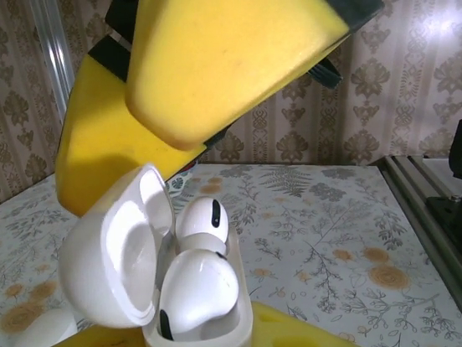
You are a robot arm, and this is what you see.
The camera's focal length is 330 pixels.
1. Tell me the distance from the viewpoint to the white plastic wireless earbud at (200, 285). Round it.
Its depth is about 2 in.
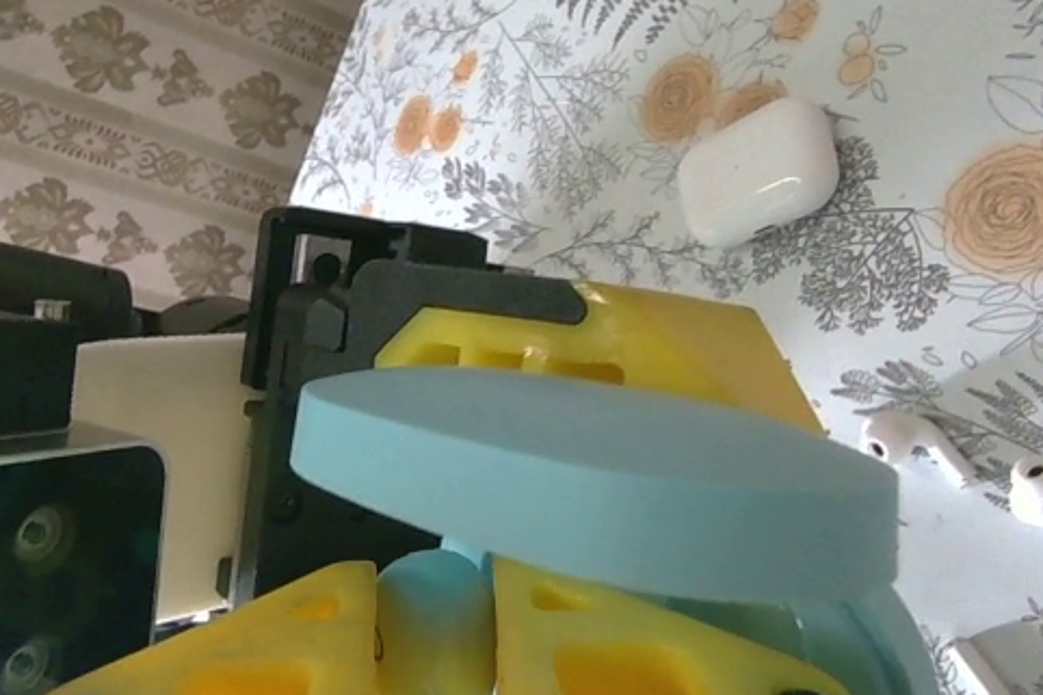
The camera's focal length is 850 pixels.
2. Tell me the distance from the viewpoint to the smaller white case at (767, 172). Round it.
Its depth is about 12 in.
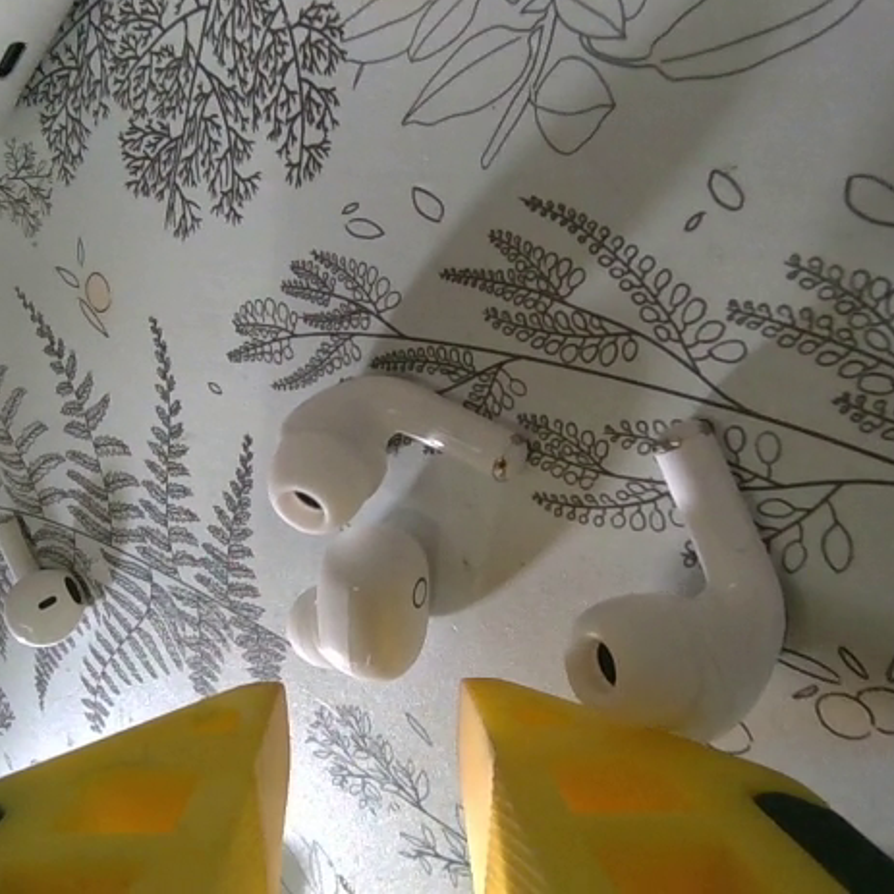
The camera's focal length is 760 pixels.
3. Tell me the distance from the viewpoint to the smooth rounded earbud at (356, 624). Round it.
Its depth is about 4 in.
